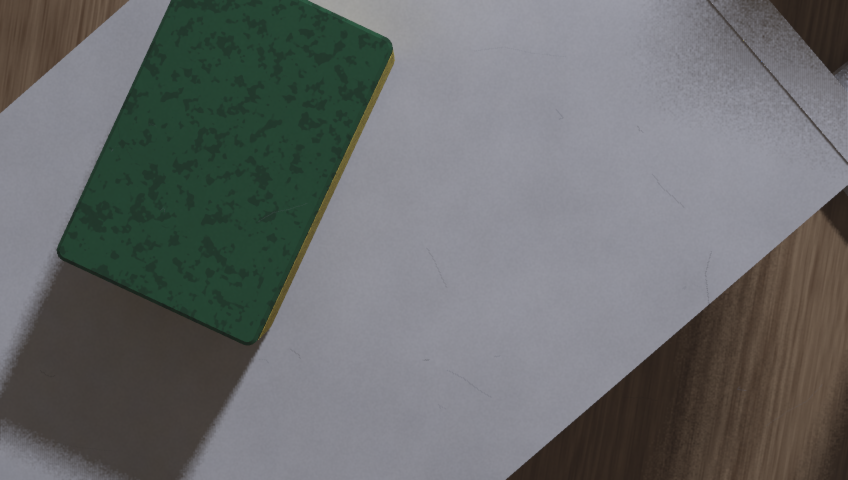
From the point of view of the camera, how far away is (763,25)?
41.4 cm

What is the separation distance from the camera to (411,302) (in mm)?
417

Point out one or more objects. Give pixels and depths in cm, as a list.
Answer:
- sponge (227,157): 37.6 cm

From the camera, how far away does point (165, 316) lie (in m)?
0.42

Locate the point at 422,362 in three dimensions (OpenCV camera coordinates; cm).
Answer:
(0.0, 3.4, 41.7)

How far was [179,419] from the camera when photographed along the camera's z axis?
417 millimetres

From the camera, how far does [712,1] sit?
41.3 centimetres

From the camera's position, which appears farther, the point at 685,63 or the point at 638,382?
the point at 638,382

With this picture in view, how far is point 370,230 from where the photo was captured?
0.42 m

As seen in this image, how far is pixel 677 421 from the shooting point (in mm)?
609

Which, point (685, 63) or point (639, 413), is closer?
point (685, 63)

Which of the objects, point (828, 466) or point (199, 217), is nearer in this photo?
point (199, 217)

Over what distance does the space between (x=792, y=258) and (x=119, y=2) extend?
0.963 feet

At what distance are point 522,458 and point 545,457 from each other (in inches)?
7.63

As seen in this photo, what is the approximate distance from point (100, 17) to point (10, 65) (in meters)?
0.04

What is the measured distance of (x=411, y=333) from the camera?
417 millimetres

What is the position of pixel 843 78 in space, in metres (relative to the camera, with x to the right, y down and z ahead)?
(0.167, -0.064, 0.589)

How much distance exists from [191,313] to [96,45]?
0.09 m
